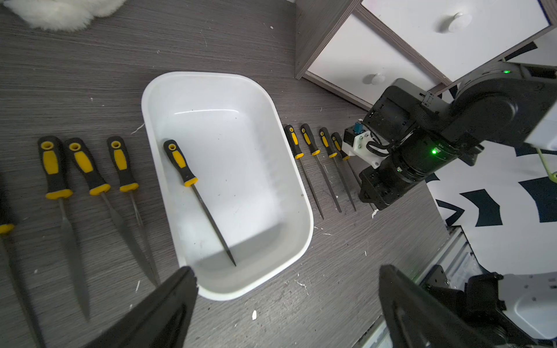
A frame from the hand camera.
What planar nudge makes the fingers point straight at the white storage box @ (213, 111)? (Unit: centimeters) 11 left, 2 up
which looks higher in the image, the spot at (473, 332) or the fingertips the fingertips
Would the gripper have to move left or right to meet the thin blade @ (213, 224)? left
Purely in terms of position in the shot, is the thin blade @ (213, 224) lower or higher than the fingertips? higher
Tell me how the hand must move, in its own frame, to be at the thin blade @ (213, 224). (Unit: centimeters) 9 left, 9 down, 13 forward
